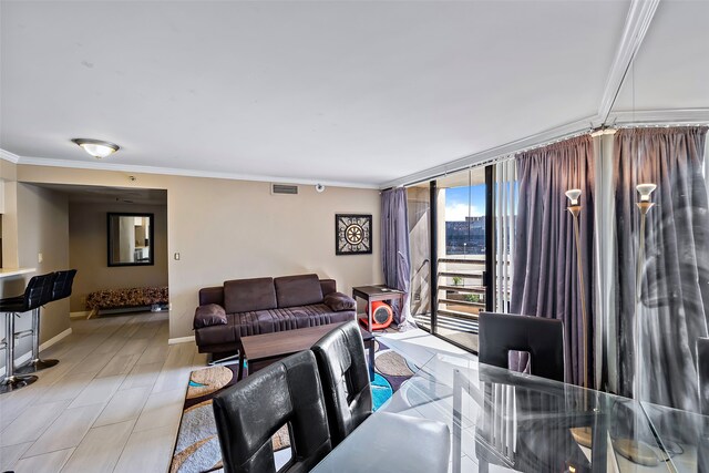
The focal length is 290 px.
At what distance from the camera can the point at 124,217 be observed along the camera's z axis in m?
5.79

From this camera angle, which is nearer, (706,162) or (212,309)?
(706,162)

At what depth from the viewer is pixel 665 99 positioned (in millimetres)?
1738

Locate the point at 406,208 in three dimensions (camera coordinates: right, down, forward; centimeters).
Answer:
(87, -47, 495)

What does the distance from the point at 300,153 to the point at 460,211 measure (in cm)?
222

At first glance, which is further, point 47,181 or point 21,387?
point 47,181

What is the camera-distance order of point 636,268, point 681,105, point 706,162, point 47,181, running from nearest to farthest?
point 706,162
point 681,105
point 636,268
point 47,181

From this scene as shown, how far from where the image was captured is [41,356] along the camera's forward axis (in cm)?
358

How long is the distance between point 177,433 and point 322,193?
12.2 ft

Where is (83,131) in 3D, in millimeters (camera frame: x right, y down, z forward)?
(-2374, -922, 2564)

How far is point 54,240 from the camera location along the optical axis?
4203mm

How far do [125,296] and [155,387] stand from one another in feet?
11.5

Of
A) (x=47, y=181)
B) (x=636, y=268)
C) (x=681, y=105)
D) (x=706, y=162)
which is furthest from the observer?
(x=47, y=181)

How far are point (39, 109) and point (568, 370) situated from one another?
4.56 metres

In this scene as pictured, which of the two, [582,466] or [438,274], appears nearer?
[582,466]

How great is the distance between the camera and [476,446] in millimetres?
1615

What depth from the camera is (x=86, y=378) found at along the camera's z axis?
3049mm

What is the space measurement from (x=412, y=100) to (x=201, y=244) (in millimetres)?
3619

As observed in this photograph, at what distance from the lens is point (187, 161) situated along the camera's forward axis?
144 inches

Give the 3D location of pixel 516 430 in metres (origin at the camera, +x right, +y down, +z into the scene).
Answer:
(0.91, 1.08, 1.63)

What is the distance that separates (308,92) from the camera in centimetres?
191

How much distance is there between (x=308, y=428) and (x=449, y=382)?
1.30 metres

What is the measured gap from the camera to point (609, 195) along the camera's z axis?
86.7 inches
